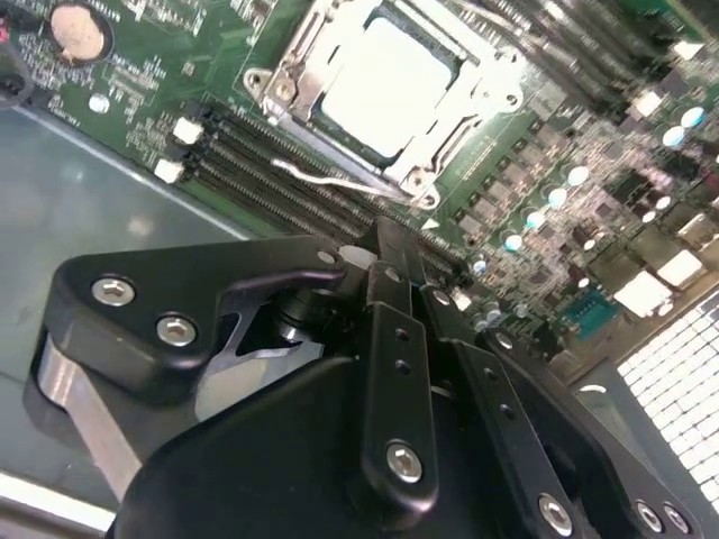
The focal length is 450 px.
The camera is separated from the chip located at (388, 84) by 18 cm.
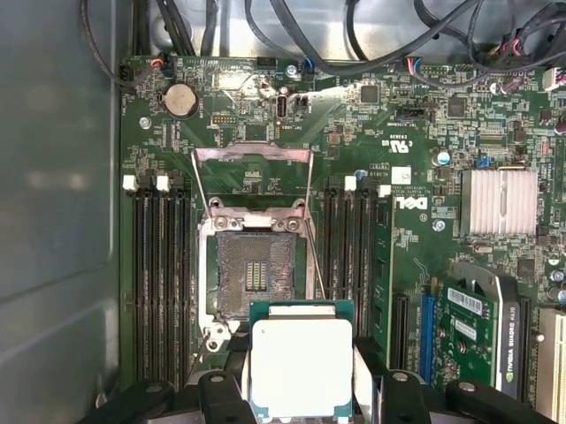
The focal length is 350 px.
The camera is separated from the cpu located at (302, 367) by 14 cm.
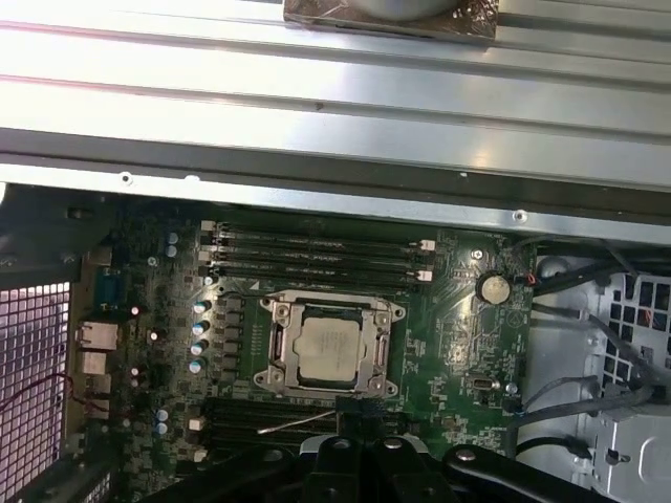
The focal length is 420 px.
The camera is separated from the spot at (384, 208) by 15 cm.
